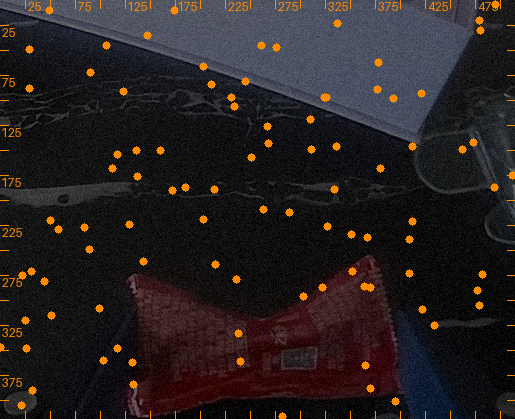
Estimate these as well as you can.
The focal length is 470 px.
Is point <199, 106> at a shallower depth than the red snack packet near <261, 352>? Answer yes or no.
no

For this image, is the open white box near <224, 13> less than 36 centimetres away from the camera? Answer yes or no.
yes

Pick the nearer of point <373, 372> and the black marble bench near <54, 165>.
point <373, 372>

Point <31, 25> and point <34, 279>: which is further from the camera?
point <31, 25>

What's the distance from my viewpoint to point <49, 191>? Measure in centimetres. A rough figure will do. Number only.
16

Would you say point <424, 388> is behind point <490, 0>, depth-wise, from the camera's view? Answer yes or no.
no

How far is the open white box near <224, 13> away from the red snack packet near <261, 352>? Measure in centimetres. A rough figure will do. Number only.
12

